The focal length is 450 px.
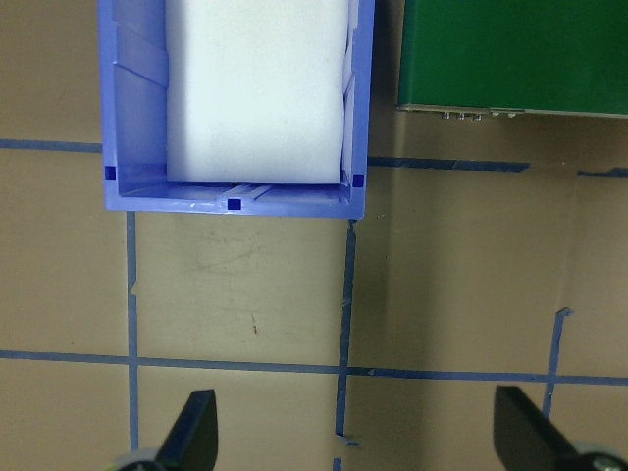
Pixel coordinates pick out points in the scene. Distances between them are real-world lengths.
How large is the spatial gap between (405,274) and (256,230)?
6.71 inches

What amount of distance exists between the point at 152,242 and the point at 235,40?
0.229 meters

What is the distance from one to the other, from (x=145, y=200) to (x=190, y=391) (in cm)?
27.3

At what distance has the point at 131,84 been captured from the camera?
0.366 m

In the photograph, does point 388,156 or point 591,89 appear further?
point 388,156

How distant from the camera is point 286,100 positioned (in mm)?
437

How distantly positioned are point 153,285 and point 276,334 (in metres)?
0.148

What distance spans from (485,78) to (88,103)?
39.2cm

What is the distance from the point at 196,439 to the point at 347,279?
0.388 m

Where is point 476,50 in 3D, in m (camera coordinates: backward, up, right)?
(-0.389, 0.159, 0.136)

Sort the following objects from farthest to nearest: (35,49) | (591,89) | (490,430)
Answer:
(490,430)
(35,49)
(591,89)

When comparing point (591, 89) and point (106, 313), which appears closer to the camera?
point (591, 89)

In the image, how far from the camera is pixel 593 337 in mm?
508

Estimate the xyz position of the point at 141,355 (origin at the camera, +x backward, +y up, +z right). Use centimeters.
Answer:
(-52.2, -13.8, -20.3)

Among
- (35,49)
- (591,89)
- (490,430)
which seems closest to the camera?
(591,89)

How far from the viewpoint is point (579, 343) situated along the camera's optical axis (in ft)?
1.673

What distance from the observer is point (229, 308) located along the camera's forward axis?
510mm

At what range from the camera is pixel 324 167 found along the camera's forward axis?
0.447 m

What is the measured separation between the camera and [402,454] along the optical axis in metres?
0.537

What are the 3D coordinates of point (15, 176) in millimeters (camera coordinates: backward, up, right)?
(-488, 64, -326)

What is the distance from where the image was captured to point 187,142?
442 mm

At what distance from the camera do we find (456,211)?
1.594 ft
